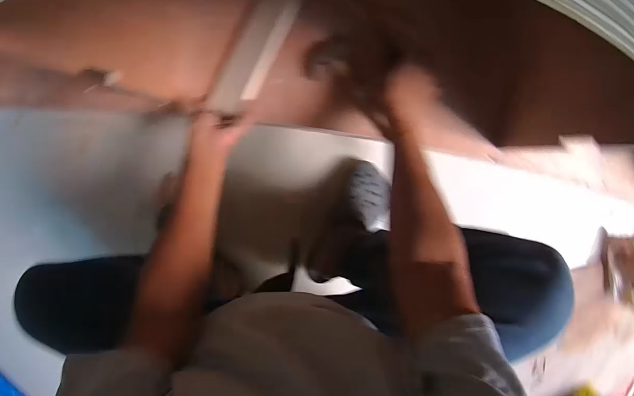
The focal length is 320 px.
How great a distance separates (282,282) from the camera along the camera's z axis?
46.9cm

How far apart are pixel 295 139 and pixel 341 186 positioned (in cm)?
14.5

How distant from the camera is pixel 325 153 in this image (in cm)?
69.4

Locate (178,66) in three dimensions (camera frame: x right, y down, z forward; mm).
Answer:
(-253, -250, 531)

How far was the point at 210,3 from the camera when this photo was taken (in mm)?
507

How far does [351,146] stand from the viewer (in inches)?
27.31

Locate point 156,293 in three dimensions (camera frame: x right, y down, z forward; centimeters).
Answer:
(-18.3, 11.5, 33.3)

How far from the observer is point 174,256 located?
37.0 centimetres

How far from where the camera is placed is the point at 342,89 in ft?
1.921

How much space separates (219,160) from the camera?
0.465m

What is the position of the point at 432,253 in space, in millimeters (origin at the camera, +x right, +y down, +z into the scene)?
(128, 60, 334)

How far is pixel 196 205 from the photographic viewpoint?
42.0 centimetres

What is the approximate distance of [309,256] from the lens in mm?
678
